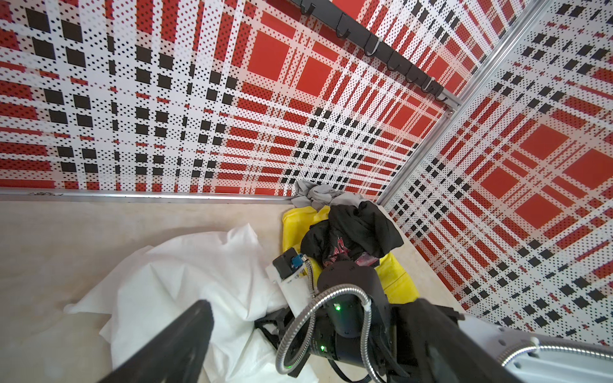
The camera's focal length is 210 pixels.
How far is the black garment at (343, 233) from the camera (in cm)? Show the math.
Real span ≈ 20.6 cm
Opposite edges: (302, 240), (394, 226)
Apparent span = sqrt((394 - 302)^2 + (240 - 226)^2) = 93 px
Distance = focal length * real span / apparent span = 210 * 20.6 / 93 = 46.5 cm
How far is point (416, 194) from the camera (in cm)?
87.8
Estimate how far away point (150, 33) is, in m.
0.336
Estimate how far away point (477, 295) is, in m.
0.705
